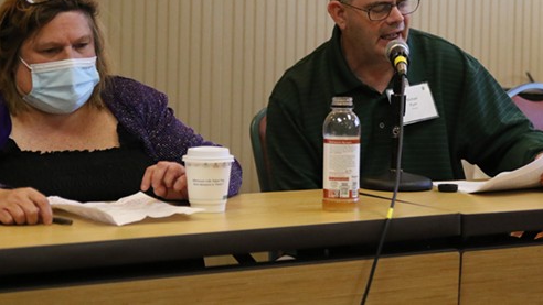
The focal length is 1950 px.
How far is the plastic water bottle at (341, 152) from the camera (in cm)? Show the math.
Edges: (341, 96), (341, 207)
Real size ≈ 20.8 cm
Size in the image = 207 - 96 = 111 px
Depth = focal length * real size / size in the image = 1950 * 20.8 / 111 = 365.4 cm
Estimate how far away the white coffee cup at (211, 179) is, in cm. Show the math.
Edges: (209, 146), (209, 212)
Real size ≈ 12.1 cm
Size in the image = 212 - 146 = 66 px
Depth = focal length * real size / size in the image = 1950 * 12.1 / 66 = 357.5 cm
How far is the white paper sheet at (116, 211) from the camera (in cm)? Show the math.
Edges: (48, 197), (203, 210)
Real size ≈ 27.8 cm
Size in the image = sqrt((203 - 48)^2 + (210 - 197)^2) = 156 px
Depth = focal length * real size / size in the image = 1950 * 27.8 / 156 = 347.5 cm
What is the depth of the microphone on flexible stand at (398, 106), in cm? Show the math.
Edges: (397, 40), (392, 191)
Real size ≈ 30.3 cm
Size in the image = sqrt((397 - 392)^2 + (191 - 40)^2) = 151 px
Depth = focal length * real size / size in the image = 1950 * 30.3 / 151 = 391.3 cm
